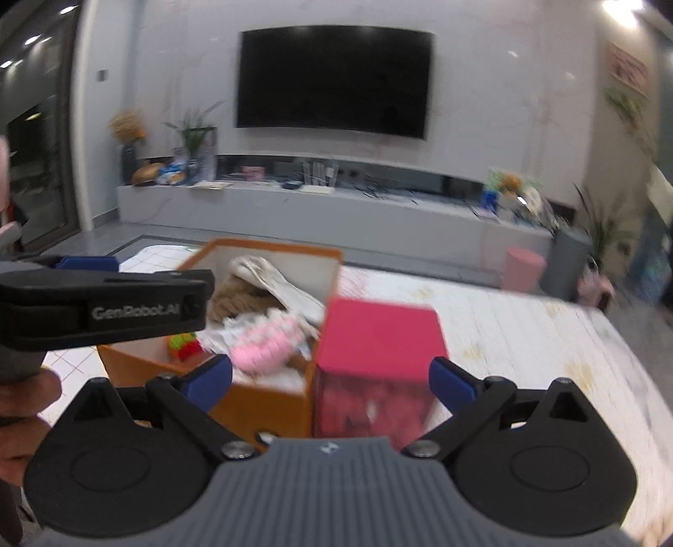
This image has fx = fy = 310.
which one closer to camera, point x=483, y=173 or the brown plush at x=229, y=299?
the brown plush at x=229, y=299
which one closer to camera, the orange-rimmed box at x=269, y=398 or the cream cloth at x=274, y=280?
the orange-rimmed box
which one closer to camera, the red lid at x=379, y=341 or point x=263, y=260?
the red lid at x=379, y=341
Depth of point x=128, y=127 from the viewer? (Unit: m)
1.777 meters
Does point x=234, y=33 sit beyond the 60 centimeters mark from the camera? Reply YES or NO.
YES
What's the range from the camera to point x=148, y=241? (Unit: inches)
70.9 inches
